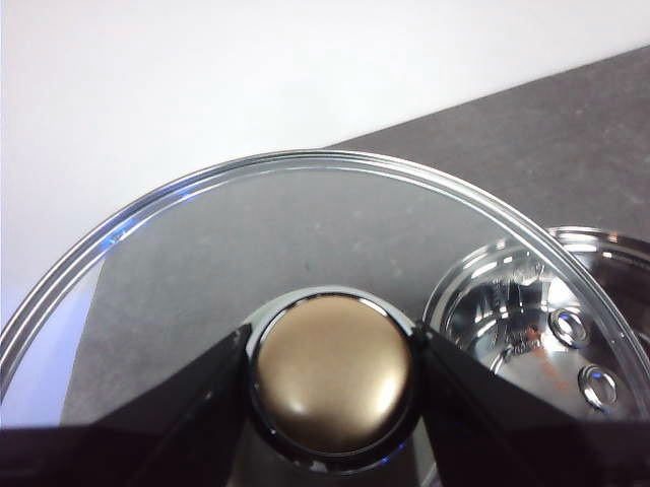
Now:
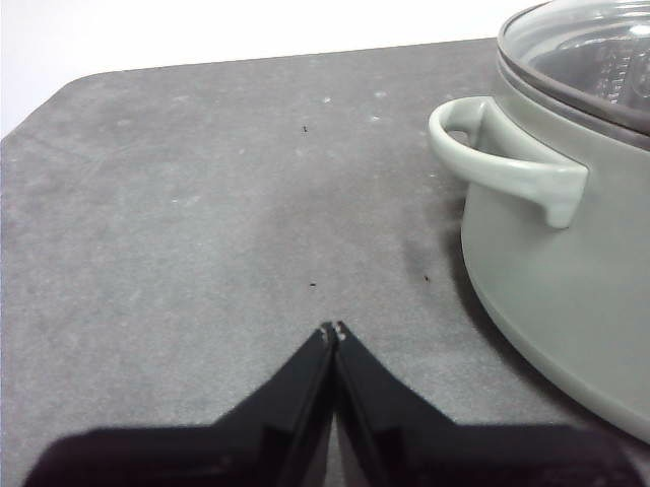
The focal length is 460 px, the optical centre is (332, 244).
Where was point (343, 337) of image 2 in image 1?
on the gripper
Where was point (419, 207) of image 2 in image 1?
hidden
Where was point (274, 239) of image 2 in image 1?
hidden
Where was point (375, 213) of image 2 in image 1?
hidden
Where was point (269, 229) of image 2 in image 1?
hidden
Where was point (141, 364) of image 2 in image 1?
out of view
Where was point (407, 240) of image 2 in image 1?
hidden
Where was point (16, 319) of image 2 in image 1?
out of view
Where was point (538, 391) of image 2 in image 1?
out of view
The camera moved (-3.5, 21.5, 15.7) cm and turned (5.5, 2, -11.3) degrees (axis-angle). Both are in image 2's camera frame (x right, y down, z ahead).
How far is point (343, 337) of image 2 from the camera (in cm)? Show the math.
Same point in image 1: it moves with the camera, so can't triangulate
Depth by eye ~ 11.7 cm
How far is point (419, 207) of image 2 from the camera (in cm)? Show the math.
Same point in image 1: hidden, so can't triangulate
Depth by eye ~ 36.0 cm
